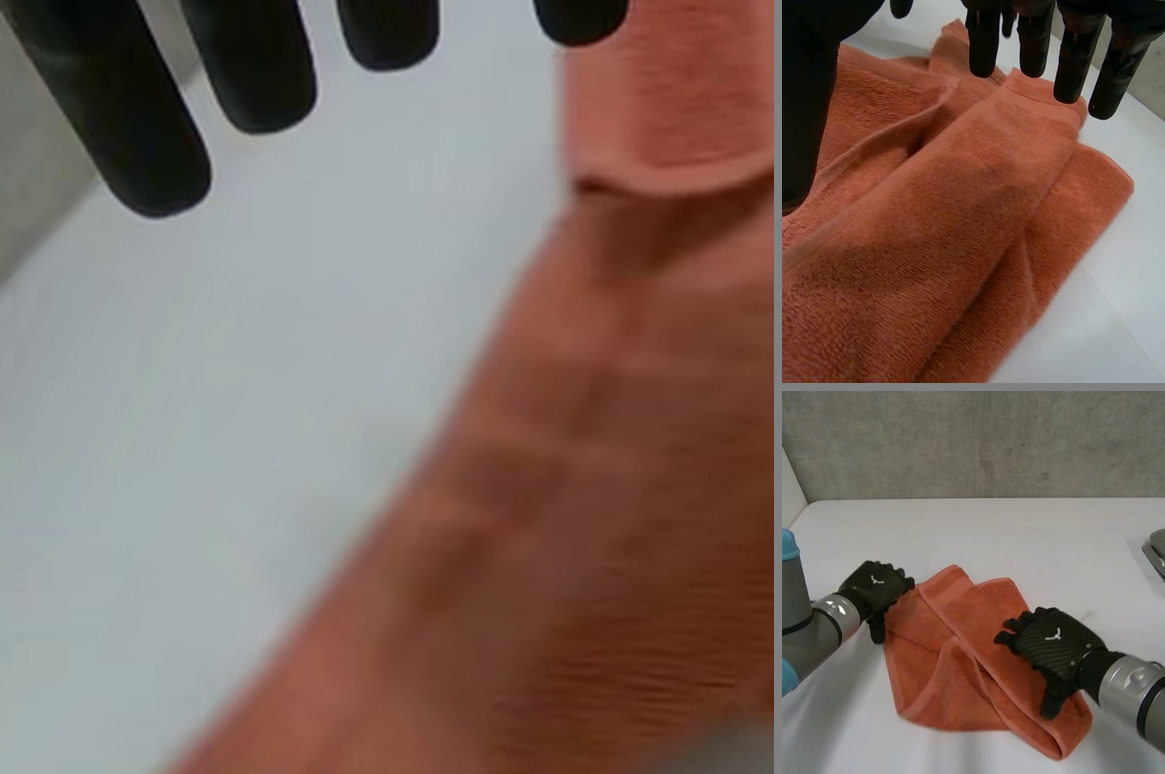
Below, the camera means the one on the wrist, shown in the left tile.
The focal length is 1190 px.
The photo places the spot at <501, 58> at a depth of 0.391 m.
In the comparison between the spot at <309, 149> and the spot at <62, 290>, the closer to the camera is the spot at <309, 149>.
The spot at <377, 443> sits 0.290 m from the camera.
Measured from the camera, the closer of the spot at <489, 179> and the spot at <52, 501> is the spot at <489, 179>.
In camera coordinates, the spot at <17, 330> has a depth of 0.554 m.
